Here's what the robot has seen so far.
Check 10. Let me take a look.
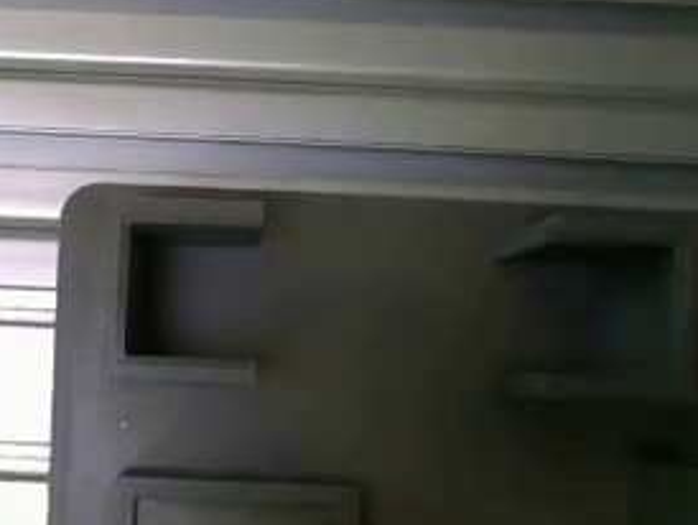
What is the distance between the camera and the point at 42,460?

0.244 m

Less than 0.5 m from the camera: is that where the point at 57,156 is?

Yes

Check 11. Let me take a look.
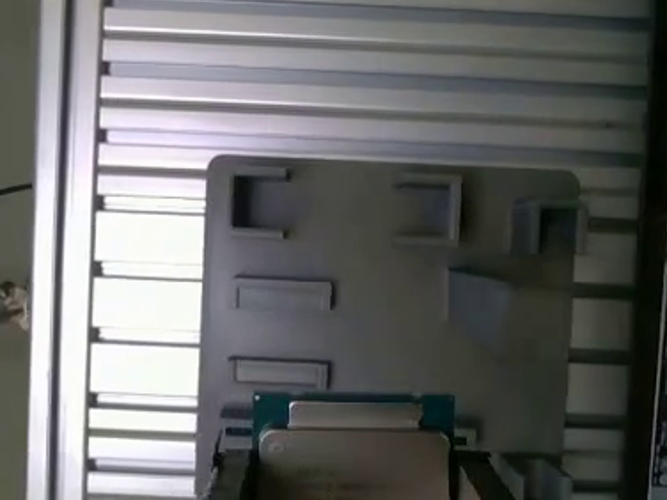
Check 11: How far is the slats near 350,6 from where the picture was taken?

0.416 m

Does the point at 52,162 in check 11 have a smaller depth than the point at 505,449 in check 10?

No

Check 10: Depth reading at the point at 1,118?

0.251 m

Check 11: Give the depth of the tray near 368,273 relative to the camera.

0.413 m

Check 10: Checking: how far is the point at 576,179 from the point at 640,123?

0.021 m

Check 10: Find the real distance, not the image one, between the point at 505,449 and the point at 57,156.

0.134 m

